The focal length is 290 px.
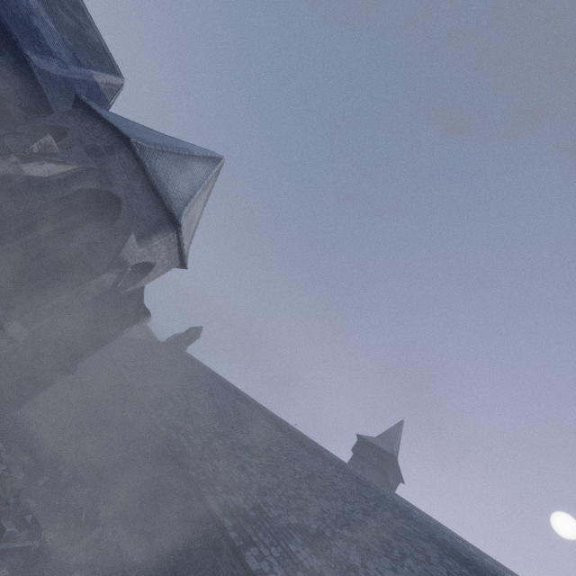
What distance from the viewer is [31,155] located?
6918 millimetres

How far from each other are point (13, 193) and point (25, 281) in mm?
2299

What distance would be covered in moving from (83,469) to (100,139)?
469 inches

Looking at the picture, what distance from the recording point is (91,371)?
26.3 metres

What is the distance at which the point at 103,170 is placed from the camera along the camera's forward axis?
28.0ft

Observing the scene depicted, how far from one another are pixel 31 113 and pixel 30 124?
437mm

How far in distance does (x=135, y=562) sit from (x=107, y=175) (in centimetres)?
1257

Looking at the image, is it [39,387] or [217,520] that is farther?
[217,520]

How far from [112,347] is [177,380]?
10380mm

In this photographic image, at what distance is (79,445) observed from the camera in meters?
12.4

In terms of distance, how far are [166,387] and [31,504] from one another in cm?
1618

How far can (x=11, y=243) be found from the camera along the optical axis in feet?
25.7

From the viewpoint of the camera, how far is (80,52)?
1284 centimetres

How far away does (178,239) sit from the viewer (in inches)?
421

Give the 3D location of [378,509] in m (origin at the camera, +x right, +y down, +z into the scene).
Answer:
(4.23, 10.37, 13.46)

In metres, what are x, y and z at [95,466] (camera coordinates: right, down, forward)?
(-7.87, 7.32, 11.80)

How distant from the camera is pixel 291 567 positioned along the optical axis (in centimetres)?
918

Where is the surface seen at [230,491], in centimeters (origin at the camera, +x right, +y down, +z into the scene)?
(-240, 855, 1209)

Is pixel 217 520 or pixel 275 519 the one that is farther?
pixel 275 519

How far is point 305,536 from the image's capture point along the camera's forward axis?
34.7 feet

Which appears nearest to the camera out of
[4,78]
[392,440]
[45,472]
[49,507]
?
[49,507]

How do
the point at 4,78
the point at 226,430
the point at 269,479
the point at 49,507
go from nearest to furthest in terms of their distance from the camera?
the point at 49,507, the point at 4,78, the point at 269,479, the point at 226,430

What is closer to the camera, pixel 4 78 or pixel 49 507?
pixel 49 507
